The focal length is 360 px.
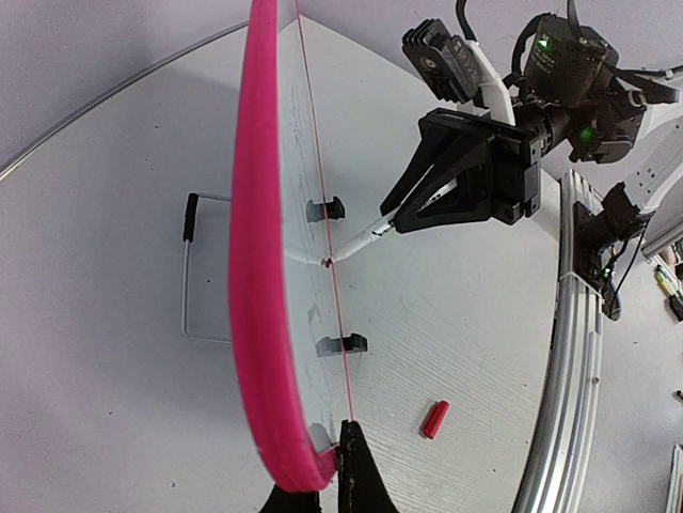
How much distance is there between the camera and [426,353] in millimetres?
372

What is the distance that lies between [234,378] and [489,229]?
407mm

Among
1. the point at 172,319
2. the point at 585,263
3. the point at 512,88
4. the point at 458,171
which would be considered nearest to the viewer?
the point at 458,171

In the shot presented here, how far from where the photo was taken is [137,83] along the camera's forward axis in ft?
1.422

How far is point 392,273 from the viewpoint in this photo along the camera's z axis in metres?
0.410

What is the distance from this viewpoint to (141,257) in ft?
1.064

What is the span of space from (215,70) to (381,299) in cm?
41.9

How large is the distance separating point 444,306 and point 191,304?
0.279 meters

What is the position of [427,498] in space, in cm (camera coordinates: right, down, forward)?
(9.3, 24.3, 29.1)

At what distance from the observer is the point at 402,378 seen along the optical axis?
349 millimetres

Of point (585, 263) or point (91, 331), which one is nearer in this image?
point (91, 331)

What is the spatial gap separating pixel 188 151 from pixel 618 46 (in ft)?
2.473

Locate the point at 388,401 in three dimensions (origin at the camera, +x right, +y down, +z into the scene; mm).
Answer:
(55, 148, 333)

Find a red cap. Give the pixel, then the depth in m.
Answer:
(433, 420), 0.328 m

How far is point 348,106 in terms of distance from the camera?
0.542 metres

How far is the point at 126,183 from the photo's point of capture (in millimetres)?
356

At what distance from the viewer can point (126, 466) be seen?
231 mm

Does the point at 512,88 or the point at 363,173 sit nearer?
the point at 512,88
